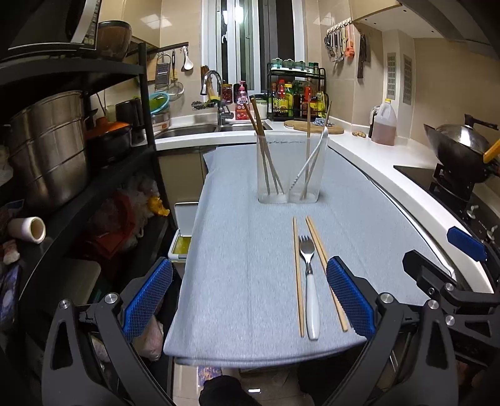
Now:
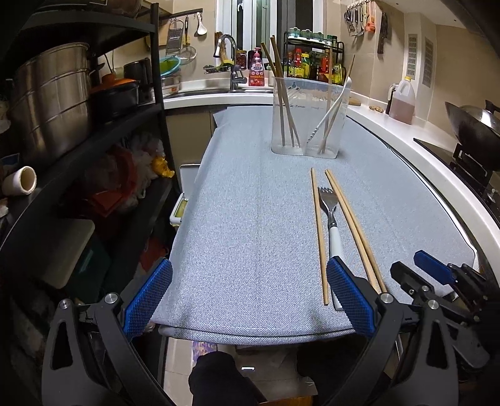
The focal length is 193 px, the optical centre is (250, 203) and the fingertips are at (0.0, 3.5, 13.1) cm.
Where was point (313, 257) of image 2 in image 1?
[293, 300]
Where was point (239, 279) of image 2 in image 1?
[236, 321]
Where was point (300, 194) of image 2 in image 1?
[283, 244]
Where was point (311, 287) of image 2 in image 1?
[291, 324]
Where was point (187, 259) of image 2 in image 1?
[195, 308]
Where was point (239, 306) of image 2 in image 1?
[237, 341]
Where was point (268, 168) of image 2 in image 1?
[255, 221]
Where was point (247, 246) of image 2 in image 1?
[240, 296]
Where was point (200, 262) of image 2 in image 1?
[205, 310]
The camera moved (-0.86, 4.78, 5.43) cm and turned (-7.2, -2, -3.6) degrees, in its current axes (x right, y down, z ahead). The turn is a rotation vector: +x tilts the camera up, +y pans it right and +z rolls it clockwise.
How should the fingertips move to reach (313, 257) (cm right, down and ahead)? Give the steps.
In image 1: (293, 300)
Lens distortion: large, but it mostly cancels out here
Without the rotation = (293, 300) rotated by (7.2, 2, 3.6) degrees = (292, 274)
Disparity in x = 292 - 313 = -21 px
Pixels from centre = 292 - 250 = 42 px
Depth = (focal length · move right - pixels from centre · move ahead) / disparity = (193 · (-0.86) - 42 · 5.43) / (-21) = (-165.98 - 228.06) / (-21) = -394.04 / (-21) = 18.8 cm
Right of the camera ≈ 6.6 cm
Down from the camera ≈ 5.7 cm
Offset = (right, down, depth) - fingertips = (6.6, 5.7, 18.8) - (0.0, 3.5, 13.1) = (6.6, 2.2, 5.7) cm
If I closed now, would that point be between the fingertips? no
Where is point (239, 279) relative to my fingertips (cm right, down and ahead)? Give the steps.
In image 1: (236, 321)
Lens distortion: too large to triangulate
Depth ≈ 16.7 cm
Right of the camera ≈ -1.0 cm
Down from the camera ≈ 7.1 cm
Offset = (right, down, depth) - fingertips = (-1.0, 7.1, 16.7) - (0.0, 3.5, 13.1) = (-1.0, 3.6, 3.6) cm
If I closed now, would that point be between the fingertips? no
